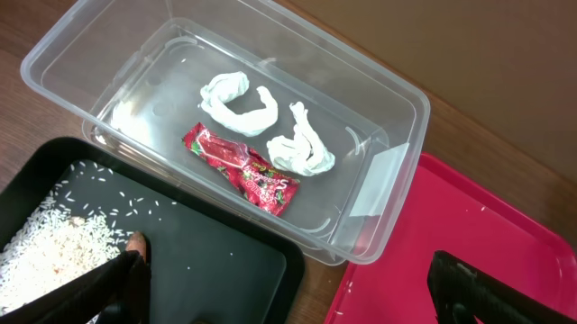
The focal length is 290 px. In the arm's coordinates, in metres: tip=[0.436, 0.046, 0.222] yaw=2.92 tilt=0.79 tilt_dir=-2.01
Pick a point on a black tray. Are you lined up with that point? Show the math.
Black tray: pixel (227, 265)
Spot straight below the gripper: (238, 259)
Gap right in the picture ≈ -0.011 m
Gap up in the picture ≈ -0.007 m
Picture right, in the arm's axes = (cos(yaw), sin(yaw)) = (cos(2.92), sin(2.92)) = (-0.976, 0.220)
Picture up, in the arm's axes = (-sin(yaw), cos(yaw)) = (-0.220, -0.976)
Move = gap right × picture right + gap up × picture up = -0.011 × (-0.976, 0.220) + (-0.007) × (-0.220, -0.976) = (0.012, 0.004) m
Goal = tip + move = (0.436, 0.046) + (0.012, 0.004) = (0.448, 0.050) m
Distance to move = √(0.012² + 0.004²) = 0.013 m
Lined up (within 0.02 m)? 0.013 < 0.02, so yes
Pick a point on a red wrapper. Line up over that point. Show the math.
Red wrapper: pixel (263, 184)
Spot straight below the gripper: (238, 259)
Gap right in the picture ≈ 0.021 m
Gap up in the picture ≈ 0.079 m
Picture right, in the arm's axes = (cos(yaw), sin(yaw)) = (cos(2.92), sin(2.92)) = (-0.976, 0.220)
Picture up, in the arm's axes = (-sin(yaw), cos(yaw)) = (-0.220, -0.976)
Move = gap right × picture right + gap up × picture up = 0.021 × (-0.976, 0.220) + 0.079 × (-0.220, -0.976) = (-0.038, -0.072) m
Goal = tip + move = (0.436, 0.046) + (-0.038, -0.072) = (0.398, -0.026) m
Distance to move = √((-0.038)² + (-0.072)²) = 0.081 m
Lined up before moving (within 0.02 m)? 0.081 ≥ 0.02, so no
